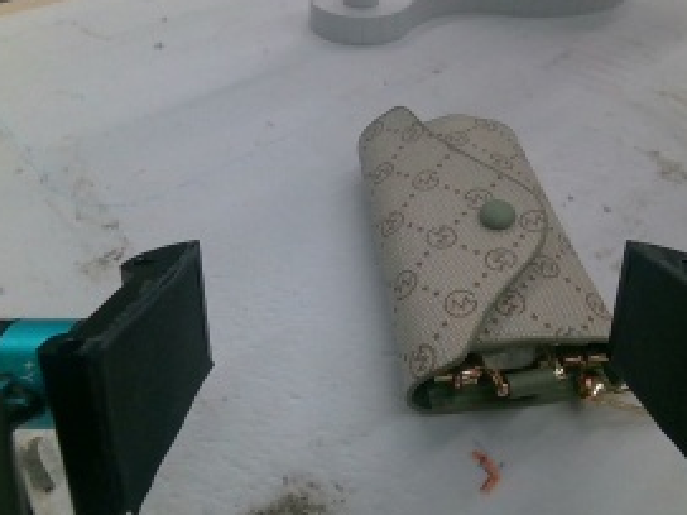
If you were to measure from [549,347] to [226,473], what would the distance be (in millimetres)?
89

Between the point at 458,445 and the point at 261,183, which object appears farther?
the point at 261,183

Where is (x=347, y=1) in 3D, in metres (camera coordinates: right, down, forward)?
(0.002, -0.142, 0.305)

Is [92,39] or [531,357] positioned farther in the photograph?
[92,39]

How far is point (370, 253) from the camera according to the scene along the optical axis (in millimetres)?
191

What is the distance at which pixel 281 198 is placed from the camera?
0.212 meters

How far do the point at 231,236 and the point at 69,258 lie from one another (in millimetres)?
54

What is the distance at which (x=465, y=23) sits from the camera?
1.064 ft

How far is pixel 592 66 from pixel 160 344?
28.7 centimetres

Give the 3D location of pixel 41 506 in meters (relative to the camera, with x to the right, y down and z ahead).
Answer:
(-0.065, 0.054, 0.118)

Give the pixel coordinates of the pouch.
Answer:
[471,268]

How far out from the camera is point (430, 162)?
17.5 cm

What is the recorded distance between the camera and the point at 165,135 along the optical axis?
242 millimetres

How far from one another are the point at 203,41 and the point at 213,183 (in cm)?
12.9

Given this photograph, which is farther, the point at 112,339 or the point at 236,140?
the point at 236,140

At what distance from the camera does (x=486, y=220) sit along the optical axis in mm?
155

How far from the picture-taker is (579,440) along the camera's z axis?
142 mm

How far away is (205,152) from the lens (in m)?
0.233
